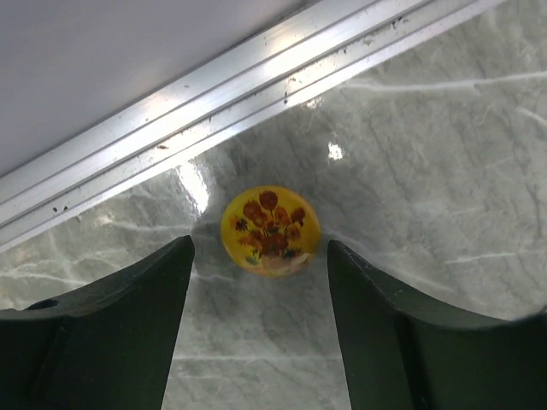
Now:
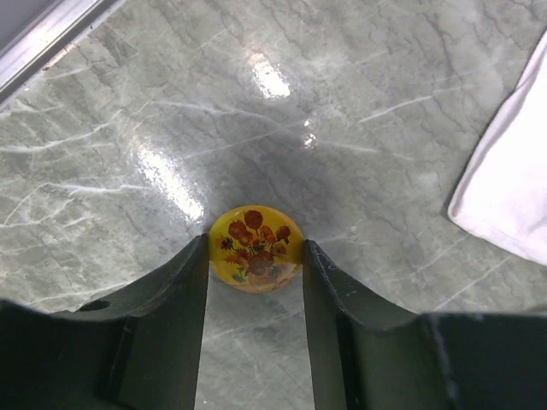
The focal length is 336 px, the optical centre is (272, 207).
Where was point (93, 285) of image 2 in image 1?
hidden
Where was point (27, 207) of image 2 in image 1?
hidden
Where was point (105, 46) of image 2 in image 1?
[230, 156]
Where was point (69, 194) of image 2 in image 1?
hidden
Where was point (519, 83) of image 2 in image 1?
out of view
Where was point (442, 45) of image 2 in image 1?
[536, 213]
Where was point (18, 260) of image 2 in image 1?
hidden
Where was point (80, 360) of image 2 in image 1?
on the gripper
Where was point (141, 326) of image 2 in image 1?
on the gripper
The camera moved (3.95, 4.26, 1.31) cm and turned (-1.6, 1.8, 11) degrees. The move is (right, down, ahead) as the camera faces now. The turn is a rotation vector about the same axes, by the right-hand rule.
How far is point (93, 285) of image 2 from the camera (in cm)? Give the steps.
Same point in image 1: hidden, so can't triangulate
Depth by eye: about 15.8 cm
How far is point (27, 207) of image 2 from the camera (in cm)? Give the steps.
Same point in image 1: hidden, so can't triangulate
Depth by eye: about 14.8 cm
